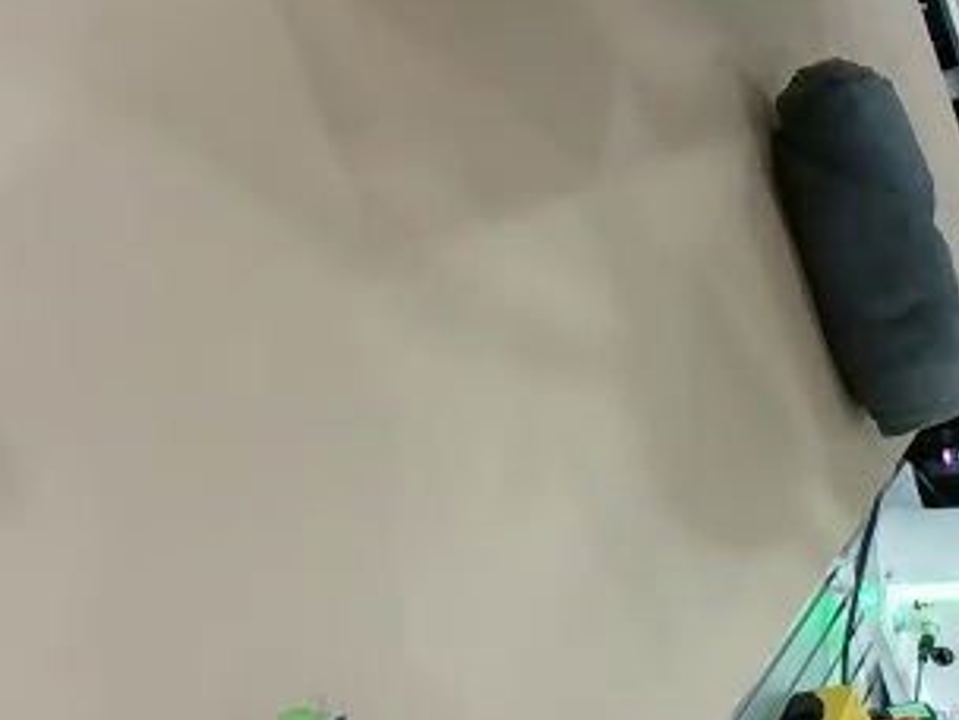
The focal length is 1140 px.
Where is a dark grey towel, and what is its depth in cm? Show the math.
Position in the image: (856, 187)
Endpoints: (815, 69), (933, 422)
Apparent size = √((933 - 815)² + (422 - 69)²) = 372 px
Physical size ≈ 20.9 cm
Depth = focal length · physical size / apparent size = 1140 · 20.9 / 372 = 64.0 cm
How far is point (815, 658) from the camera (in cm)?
90.2
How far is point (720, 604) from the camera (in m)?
0.480
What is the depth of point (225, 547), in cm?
26.7
